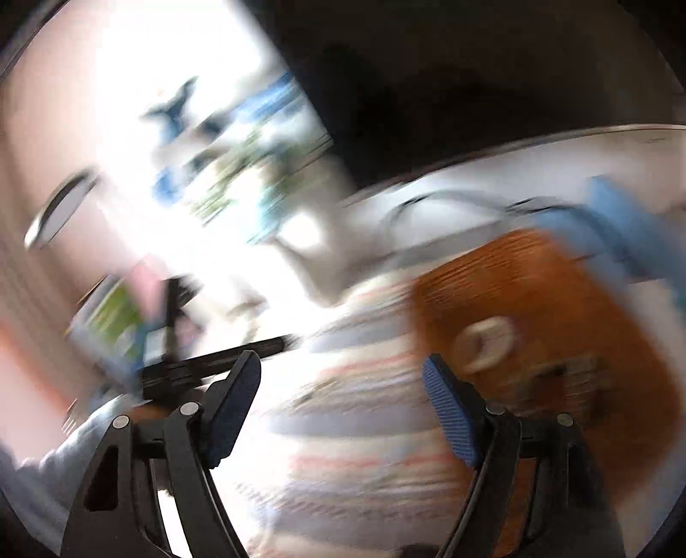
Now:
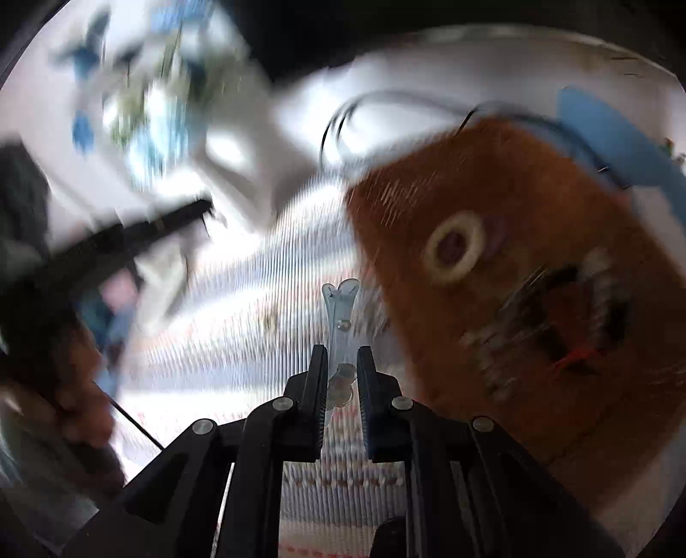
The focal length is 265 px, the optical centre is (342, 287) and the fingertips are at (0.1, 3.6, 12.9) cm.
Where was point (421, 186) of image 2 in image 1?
[462, 288]
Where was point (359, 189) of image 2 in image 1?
[413, 285]
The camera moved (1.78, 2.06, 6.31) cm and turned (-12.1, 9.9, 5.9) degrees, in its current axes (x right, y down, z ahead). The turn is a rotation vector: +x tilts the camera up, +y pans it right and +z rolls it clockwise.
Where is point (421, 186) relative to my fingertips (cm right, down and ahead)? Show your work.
Match in image 1: (462, 288)
Lens distortion: too large to triangulate
Estimated depth: about 23.4 cm
Right of the camera: about 7.6 cm
Down from the camera: about -9.7 cm
From the fingertips = (right, down, depth) - fingertips = (7.6, -9.7, 23.4) - (0.1, 3.6, 12.9) = (7.5, -13.3, 10.5) cm
Between the fingers? no
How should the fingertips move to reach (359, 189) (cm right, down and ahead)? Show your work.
Match in image 1: (413, 285)
Lens distortion: too large to triangulate
Estimated depth: about 22.6 cm
Right of the camera: about 1.6 cm
Down from the camera: about -8.8 cm
From the fingertips = (right, down, depth) - fingertips = (1.6, -8.8, 22.6) - (0.1, 3.6, 12.9) = (1.5, -12.4, 9.7) cm
Between the fingers? no
